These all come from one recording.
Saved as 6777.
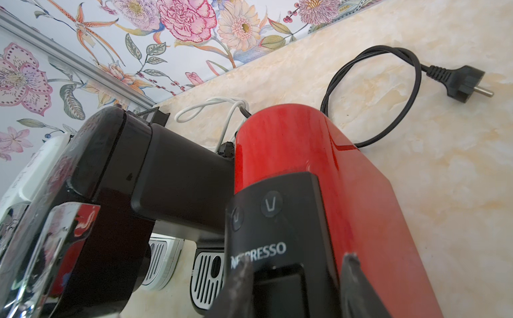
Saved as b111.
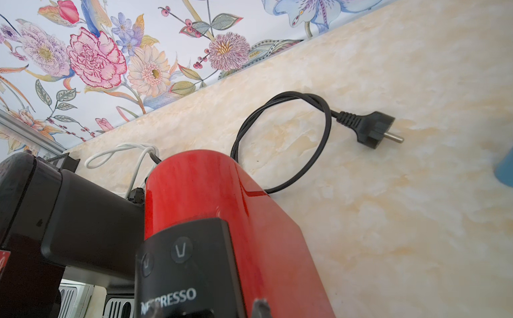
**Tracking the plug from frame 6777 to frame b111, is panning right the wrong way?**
Yes

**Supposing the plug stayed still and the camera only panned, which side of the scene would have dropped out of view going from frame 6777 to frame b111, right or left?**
Left

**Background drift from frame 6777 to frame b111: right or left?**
Left

